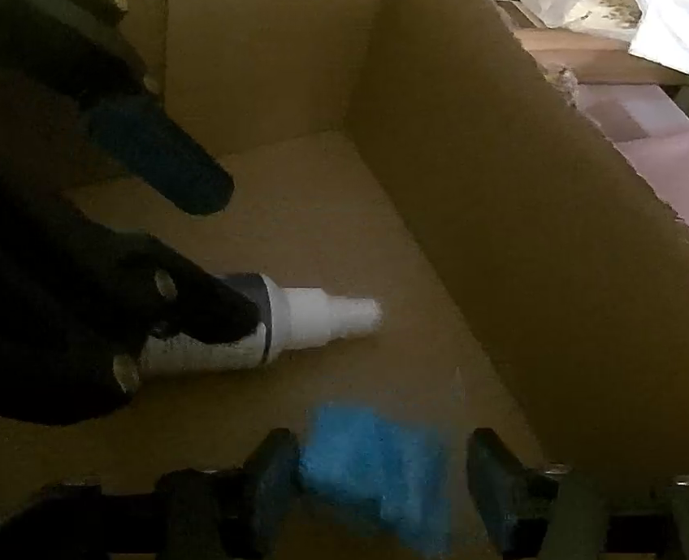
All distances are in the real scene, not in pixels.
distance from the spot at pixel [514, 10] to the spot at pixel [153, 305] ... 308 millimeters
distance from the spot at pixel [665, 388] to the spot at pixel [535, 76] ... 103 millimeters
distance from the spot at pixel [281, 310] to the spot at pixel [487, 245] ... 79 millimeters
